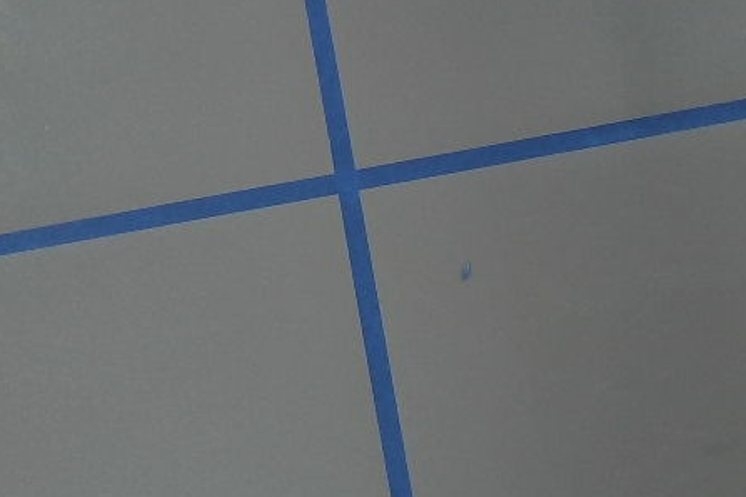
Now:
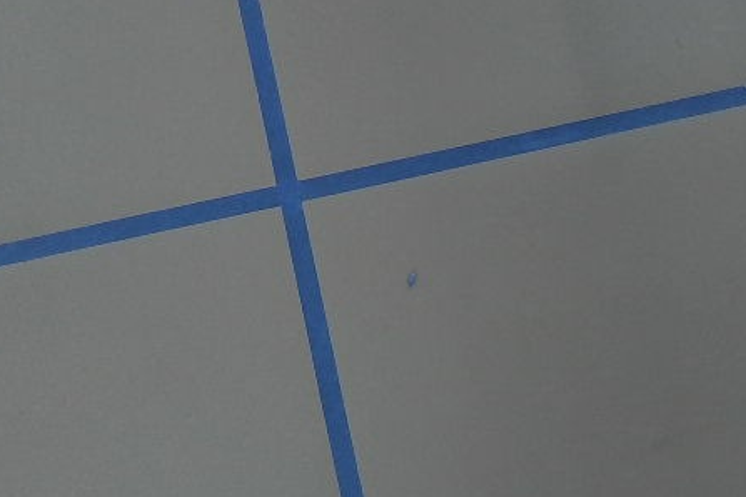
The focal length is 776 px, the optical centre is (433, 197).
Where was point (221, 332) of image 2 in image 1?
[276, 317]
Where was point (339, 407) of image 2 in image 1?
[389, 396]
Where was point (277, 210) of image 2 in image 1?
[334, 199]
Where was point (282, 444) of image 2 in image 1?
[333, 429]
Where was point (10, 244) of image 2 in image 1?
[75, 222]
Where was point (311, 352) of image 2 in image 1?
[363, 340]
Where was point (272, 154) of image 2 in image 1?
[331, 142]
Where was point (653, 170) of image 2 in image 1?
[716, 171]
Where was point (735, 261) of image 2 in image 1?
out of view
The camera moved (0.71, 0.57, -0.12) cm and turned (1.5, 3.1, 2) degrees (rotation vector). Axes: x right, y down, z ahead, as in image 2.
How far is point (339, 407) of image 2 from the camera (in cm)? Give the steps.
Same point in image 1: (389, 396)
Lens distortion: small
With the camera's turn undone = (389, 396) rotated by (-1.5, -3.1, -2) degrees = (354, 421)
Shift in x = 354 - 339 = 15 px
Pixels from centre = 354 - 433 = -79 px
Depth = (focal length * move right - pixels from centre * move ahead) / shift = (776 * 0.71 - (-79) * (-0.12)) / 15 = (550.96 - 9.48) / 15 = 541.48 / 15 = 36.1 cm
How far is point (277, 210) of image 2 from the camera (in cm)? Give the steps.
Same point in image 1: (334, 199)
Lens distortion: small
With the camera's turn undone = (334, 199) rotated by (-1.5, -3.1, -2) degrees = (291, 224)
Shift in x = 291 - 277 = 14 px
Pixels from centre = 291 - 433 = -142 px
Depth = (focal length * move right - pixels from centre * move ahead) / shift = (776 * 0.71 - (-142) * (-0.12)) / 14 = (550.96 - 17.04) / 14 = 533.92 / 14 = 38.1 cm
